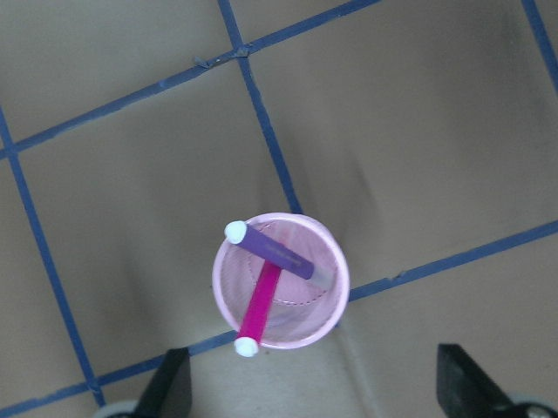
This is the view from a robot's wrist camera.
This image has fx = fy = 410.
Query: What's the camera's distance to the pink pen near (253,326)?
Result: 25.4 cm
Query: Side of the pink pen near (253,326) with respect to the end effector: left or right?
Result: left
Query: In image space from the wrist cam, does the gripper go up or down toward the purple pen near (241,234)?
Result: up
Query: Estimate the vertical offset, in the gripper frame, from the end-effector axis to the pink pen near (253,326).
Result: 2.5 cm down
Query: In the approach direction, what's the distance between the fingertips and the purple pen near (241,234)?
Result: 8.8 cm
